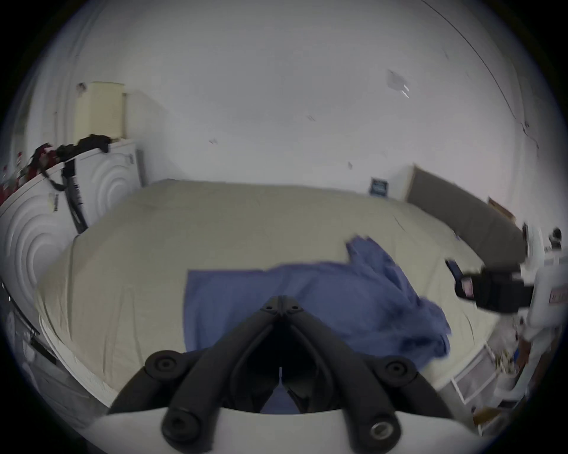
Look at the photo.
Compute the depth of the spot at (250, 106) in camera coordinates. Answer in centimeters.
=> 89.6 cm
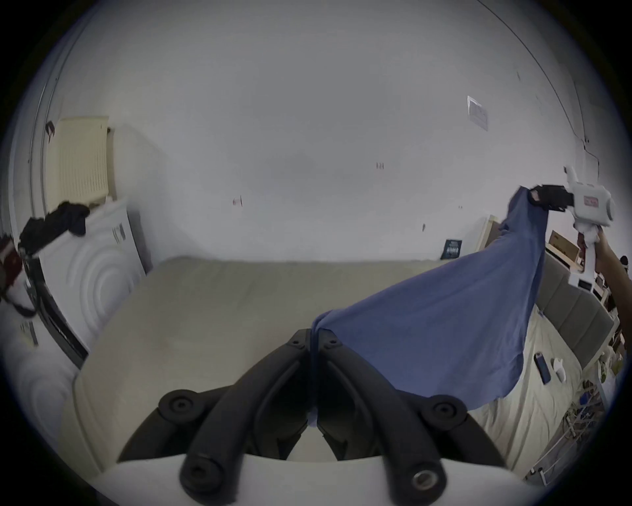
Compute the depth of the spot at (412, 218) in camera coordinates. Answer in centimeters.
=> 90.7 cm
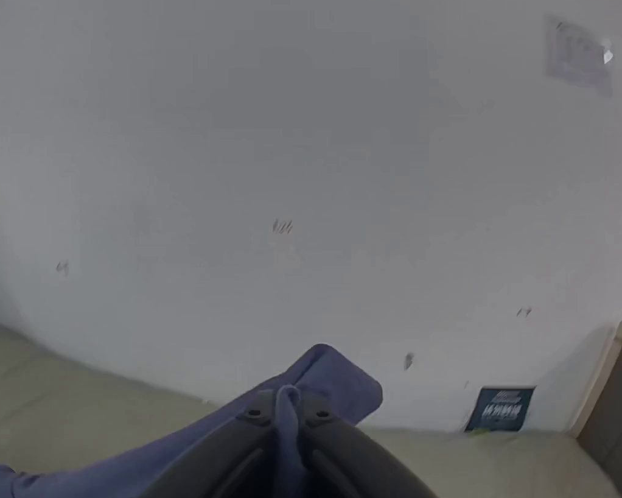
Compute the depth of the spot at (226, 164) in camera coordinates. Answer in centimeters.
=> 73.1 cm
